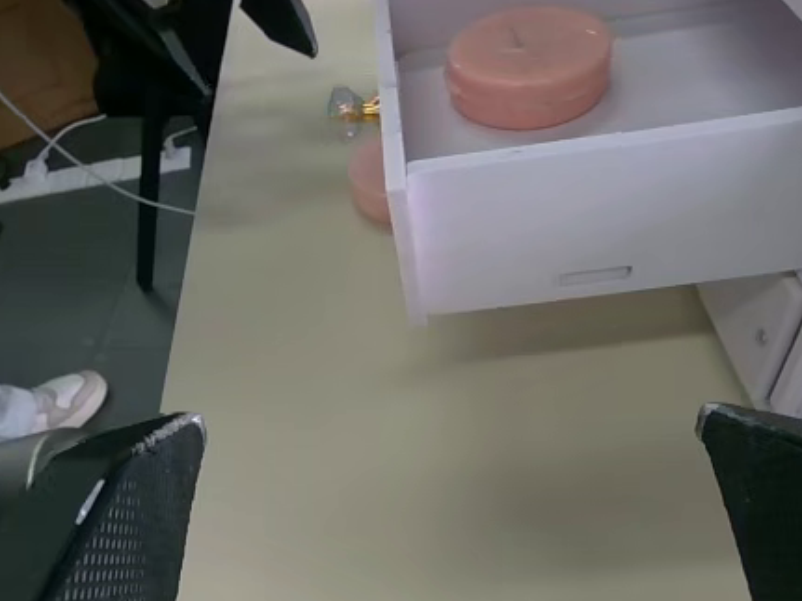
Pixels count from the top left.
Check whether the width of the pink makeup sponge is under 4.7 in. True or false?
true

What's the z-distance of the pink makeup sponge from the camera?
In camera coordinates, the pink makeup sponge has a depth of 9.3 in.

